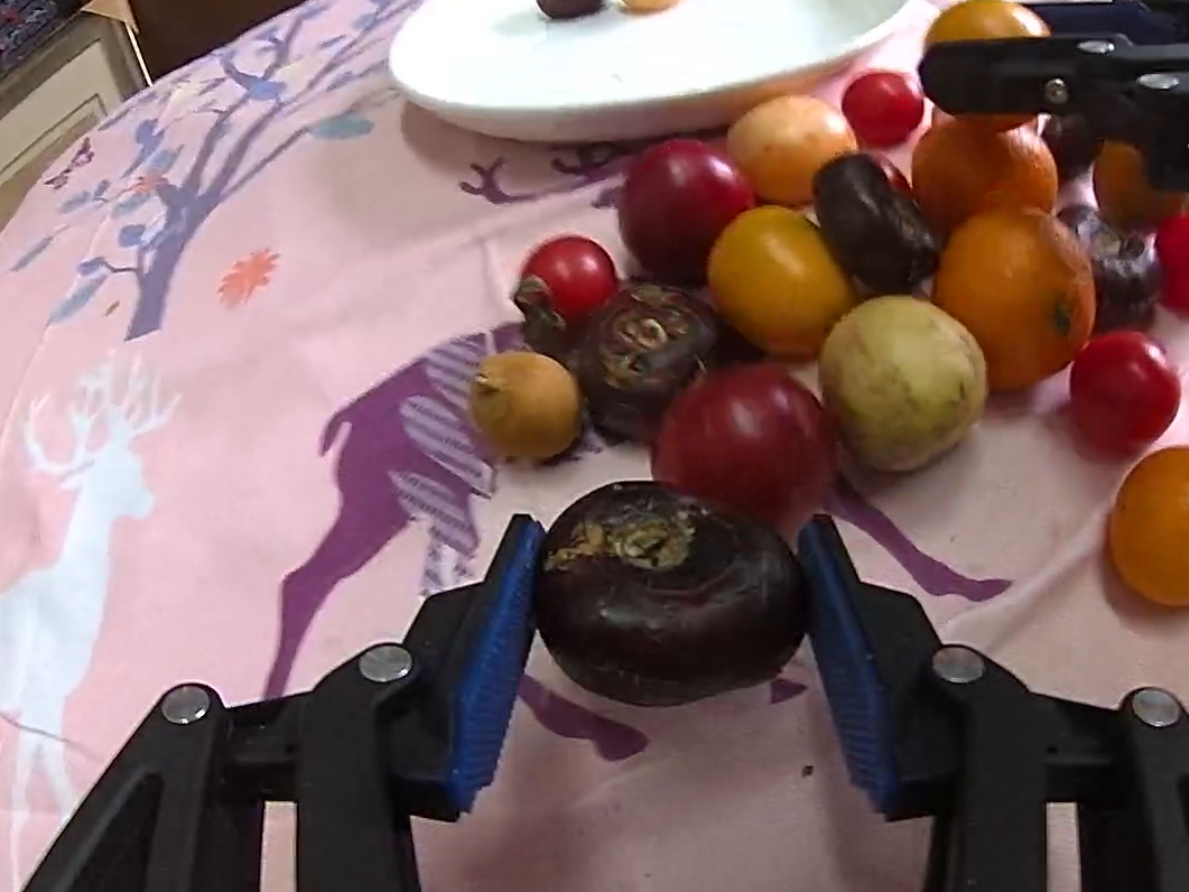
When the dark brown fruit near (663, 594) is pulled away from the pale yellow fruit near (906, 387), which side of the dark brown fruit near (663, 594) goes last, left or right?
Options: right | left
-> right
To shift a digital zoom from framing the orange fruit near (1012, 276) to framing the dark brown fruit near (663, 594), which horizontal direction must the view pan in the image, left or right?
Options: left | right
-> left
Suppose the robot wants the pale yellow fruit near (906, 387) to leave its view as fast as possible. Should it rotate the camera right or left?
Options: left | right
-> left
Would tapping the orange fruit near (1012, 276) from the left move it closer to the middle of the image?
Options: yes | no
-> no
